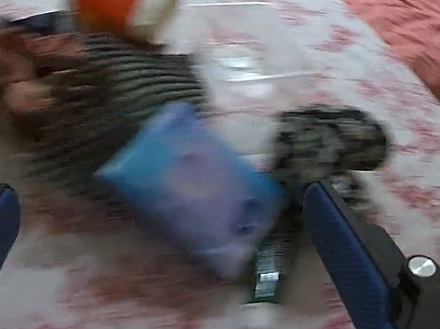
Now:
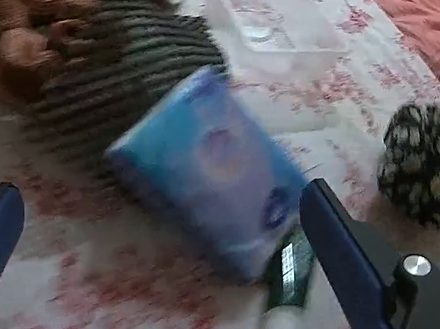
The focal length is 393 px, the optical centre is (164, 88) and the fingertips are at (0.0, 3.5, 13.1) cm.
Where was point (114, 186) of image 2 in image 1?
[112, 206]
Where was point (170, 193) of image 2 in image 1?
[152, 209]
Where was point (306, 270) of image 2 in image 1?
[283, 271]
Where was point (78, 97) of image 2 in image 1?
[74, 134]
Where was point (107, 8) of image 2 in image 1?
[95, 58]
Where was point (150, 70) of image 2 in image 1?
[135, 107]
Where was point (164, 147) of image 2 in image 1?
[144, 171]
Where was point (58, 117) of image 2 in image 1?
[59, 152]
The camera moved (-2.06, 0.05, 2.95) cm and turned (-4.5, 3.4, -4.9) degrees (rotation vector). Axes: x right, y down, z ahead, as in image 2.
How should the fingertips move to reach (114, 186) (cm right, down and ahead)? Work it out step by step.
Match in image 1: (112, 206)
Lens distortion: small
Without the rotation = (112, 206) rotated by (4.5, -3.4, 4.9) degrees = (81, 168)
Shift in x = 81 − 114 = -33 px
Pixels from centre = 81 − 164 = -83 px
Depth = (focal length × move right − pixels from centre × move ahead) / shift = (393 × (-2.06) − (-83) × 2.95) / (-33) = (-809.58 − (-244.85)) / (-33) = -564.73 / (-33) = 17.1 cm
Right of the camera ≈ -2.3 cm
Down from the camera ≈ 4.4 cm
Offset = (right, down, depth) − fingertips = (-2.3, 4.4, 17.1) − (0.0, 3.5, 13.1) = (-2.3, 0.9, 4.0) cm
Would closing now pinch that exact spot? no
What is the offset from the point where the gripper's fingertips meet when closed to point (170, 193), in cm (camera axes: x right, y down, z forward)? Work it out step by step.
Match in image 1: (152, 209)
Lens distortion: small
Without the rotation = (152, 209) rotated by (4.5, -3.4, 4.9) degrees = (120, 174)
Shift in x = 120 − 170 = -50 px
Pixels from centre = 120 − 164 = -44 px
Depth = (focal length × move right − pixels from centre × move ahead) / shift = (393 × (-2.06) − (-44) × 2.95) / (-50) = (-809.58 − (-129.8)) / (-50) = -679.78 / (-50) = 13.6 cm
Right of the camera ≈ 0.2 cm
Down from the camera ≈ 3.8 cm
Offset = (right, down, depth) − fingertips = (0.2, 3.8, 13.6) − (0.0, 3.5, 13.1) = (0.2, 0.3, 0.5) cm
Would closing now pinch that exact spot? yes
